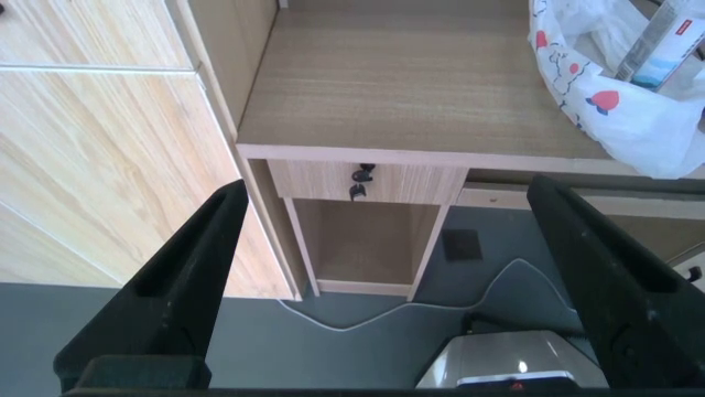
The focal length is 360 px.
Between the spot at (563, 213) and the spot at (682, 343), the one more in the foreground is the spot at (682, 343).
In this photo, of the spot at (292, 362) and the spot at (671, 127), the one closer to the camera is the spot at (671, 127).
The spot at (552, 170) lies at roughly 478 millimeters from the camera.
